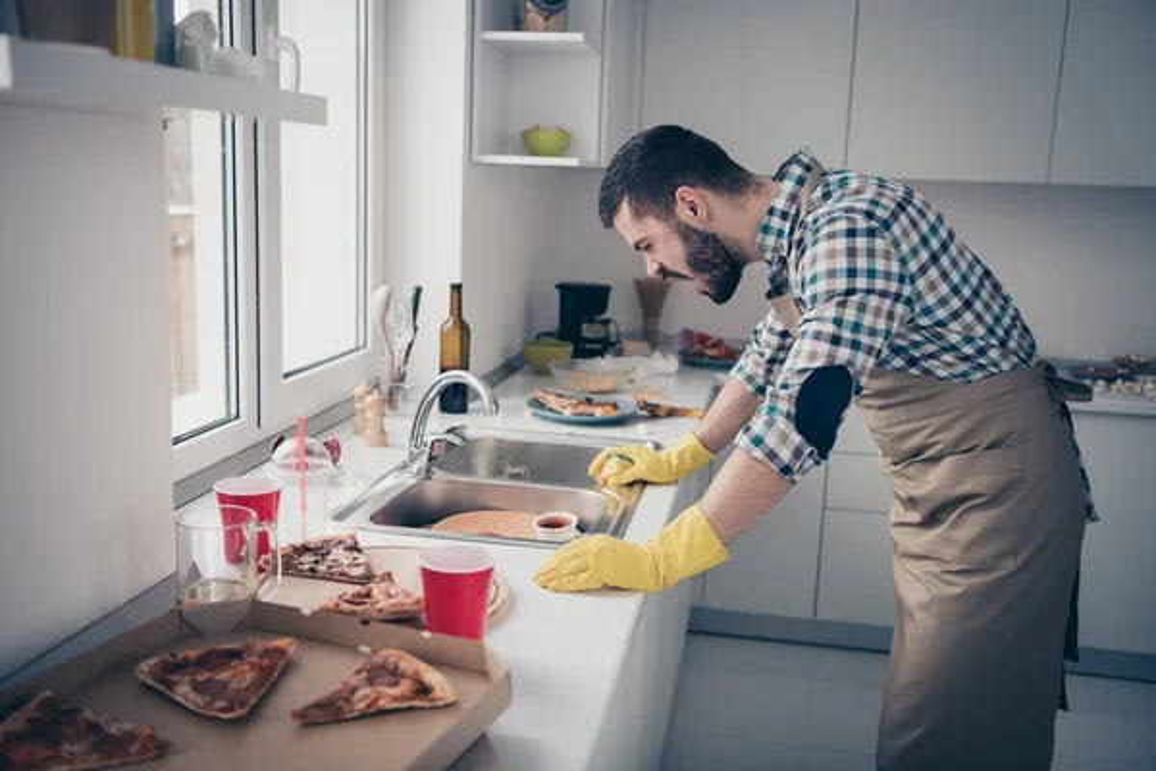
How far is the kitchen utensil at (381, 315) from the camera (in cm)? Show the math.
Endpoints: (385, 284), (386, 357)
True span ≈ 16.8 cm
Span in pixels = √((386 - 385)² + (357 - 284)²) = 73 px
Focal length ≈ 1020 px
Distance from the camera = focal length × true span / span in pixels = 1020 × 16.8 / 73 = 234.7 cm
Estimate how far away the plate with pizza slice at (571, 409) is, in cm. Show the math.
Endpoints: (526, 402), (637, 412)
True span ≈ 27.9 cm
Span in pixels = √((637 - 526)² + (412 - 402)²) = 111 px
Distance from the camera = focal length × true span / span in pixels = 1020 × 27.9 / 111 = 256.4 cm
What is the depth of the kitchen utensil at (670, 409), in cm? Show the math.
Endpoints: (637, 406), (702, 416)
True span ≈ 17.2 cm
Span in pixels = √((702 - 637)² + (416 - 406)²) = 66 px
Distance from the camera = focal length × true span / span in pixels = 1020 × 17.2 / 66 = 265.8 cm
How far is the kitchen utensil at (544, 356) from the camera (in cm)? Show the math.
Endpoints: (522, 353), (572, 353)
True span ≈ 15.2 cm
Span in pixels = 572 - 522 = 50 px
Distance from the camera = focal length × true span / span in pixels = 1020 × 15.2 / 50 = 310.1 cm
